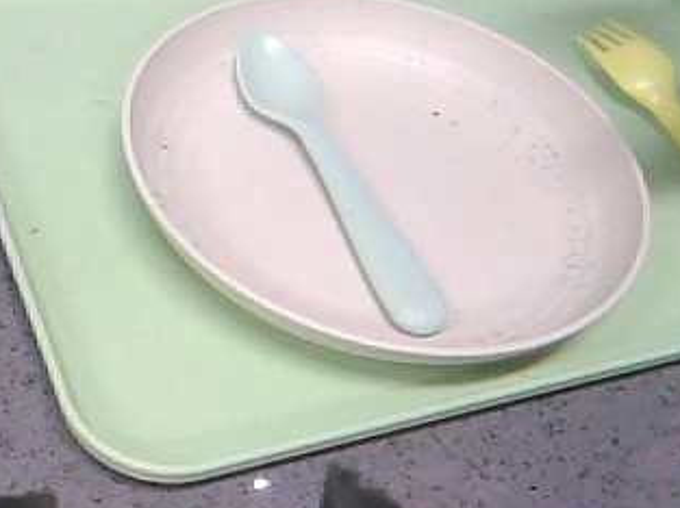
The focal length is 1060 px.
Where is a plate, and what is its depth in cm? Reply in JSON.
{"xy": [492, 159], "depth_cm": 43.4}
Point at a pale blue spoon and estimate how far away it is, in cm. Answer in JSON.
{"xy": [279, 87], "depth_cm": 43.3}
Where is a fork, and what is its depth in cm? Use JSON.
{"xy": [631, 57], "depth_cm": 50.2}
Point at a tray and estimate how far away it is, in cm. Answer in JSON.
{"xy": [177, 383], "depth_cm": 34.6}
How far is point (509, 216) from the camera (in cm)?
41.3
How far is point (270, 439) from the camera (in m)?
0.335
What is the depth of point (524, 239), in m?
0.406
